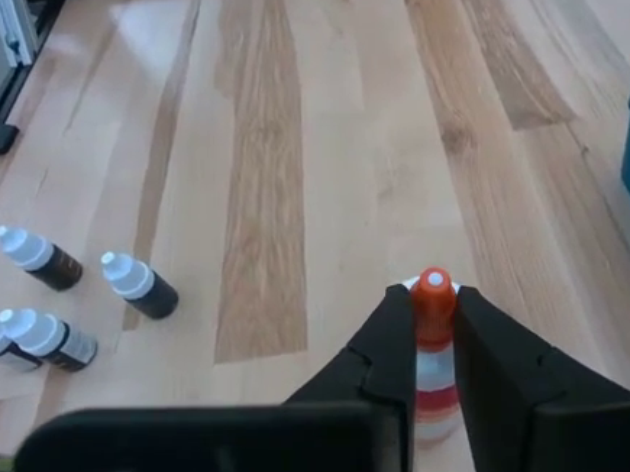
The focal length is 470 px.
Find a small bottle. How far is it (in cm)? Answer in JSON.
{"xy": [32, 252], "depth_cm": 23.8}
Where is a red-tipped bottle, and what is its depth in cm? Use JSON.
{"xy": [435, 371], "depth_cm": 11.9}
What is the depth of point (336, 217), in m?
0.266
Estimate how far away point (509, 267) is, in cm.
23.5
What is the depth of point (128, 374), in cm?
22.9
